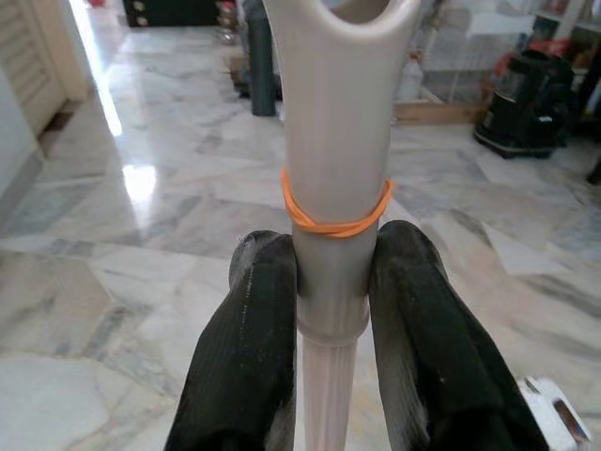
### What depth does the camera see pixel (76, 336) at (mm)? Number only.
920

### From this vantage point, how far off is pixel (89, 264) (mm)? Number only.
1096

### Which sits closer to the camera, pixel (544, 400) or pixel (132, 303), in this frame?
pixel (544, 400)

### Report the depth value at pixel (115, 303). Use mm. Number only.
997

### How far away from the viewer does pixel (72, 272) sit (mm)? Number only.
1072

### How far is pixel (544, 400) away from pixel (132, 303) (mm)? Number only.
973

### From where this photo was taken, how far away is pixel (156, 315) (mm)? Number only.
970

